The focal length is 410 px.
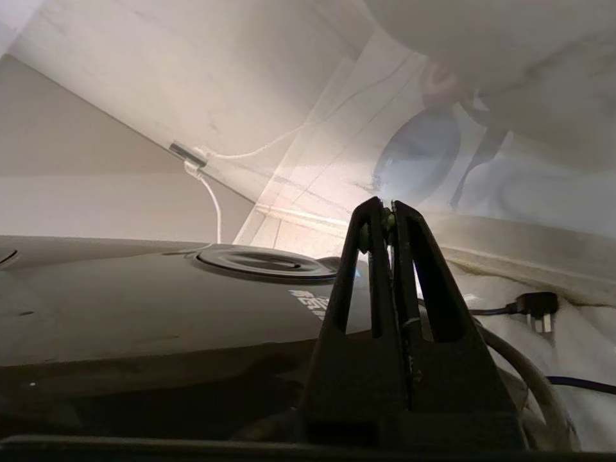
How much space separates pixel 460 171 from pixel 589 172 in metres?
0.092

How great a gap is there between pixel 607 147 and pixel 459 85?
7.2 centimetres

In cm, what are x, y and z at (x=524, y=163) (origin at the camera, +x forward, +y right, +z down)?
(22.2, 12.3, -3.8)

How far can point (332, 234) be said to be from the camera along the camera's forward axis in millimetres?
828

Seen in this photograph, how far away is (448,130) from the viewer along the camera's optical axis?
23.6 centimetres

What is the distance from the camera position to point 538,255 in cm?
35.0

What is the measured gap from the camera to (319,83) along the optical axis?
0.280 meters

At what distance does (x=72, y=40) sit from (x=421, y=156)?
53.6 centimetres

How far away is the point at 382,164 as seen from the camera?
353 mm

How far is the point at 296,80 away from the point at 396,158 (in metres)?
0.097

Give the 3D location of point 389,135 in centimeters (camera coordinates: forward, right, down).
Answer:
(29.0, 5.8, -6.8)

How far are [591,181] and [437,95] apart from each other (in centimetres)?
9.2

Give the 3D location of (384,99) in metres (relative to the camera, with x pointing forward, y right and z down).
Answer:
(0.246, 0.047, -0.080)

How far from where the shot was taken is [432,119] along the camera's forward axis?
23.6 cm

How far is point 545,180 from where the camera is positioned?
226mm

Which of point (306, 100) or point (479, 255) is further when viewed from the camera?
point (479, 255)

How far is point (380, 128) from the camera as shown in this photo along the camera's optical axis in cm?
29.0

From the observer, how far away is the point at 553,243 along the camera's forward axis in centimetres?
30.6

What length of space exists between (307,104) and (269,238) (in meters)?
0.783
